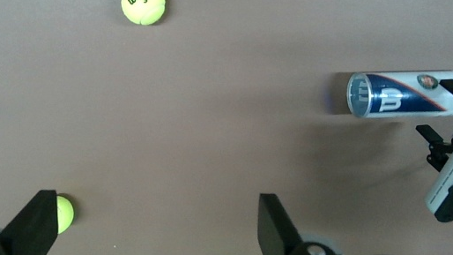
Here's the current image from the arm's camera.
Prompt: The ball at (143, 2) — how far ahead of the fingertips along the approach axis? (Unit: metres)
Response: 0.367 m.

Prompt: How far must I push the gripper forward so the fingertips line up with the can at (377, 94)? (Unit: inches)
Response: 12.8 in.

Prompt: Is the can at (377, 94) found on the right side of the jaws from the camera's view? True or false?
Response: True.

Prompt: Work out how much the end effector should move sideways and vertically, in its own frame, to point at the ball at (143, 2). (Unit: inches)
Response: Left 1.8 in / up 6.0 in.

